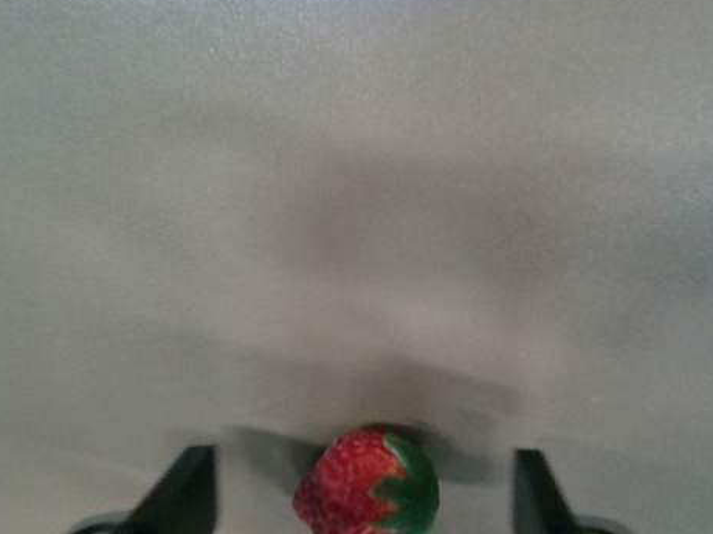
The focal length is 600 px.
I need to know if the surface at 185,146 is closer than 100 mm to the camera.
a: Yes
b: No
b
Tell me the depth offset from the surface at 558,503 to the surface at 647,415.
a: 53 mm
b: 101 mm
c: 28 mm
c
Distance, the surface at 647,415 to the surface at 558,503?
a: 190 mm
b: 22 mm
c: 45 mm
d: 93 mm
c
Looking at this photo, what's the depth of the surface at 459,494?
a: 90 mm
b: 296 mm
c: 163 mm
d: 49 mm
c
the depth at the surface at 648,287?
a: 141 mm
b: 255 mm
a
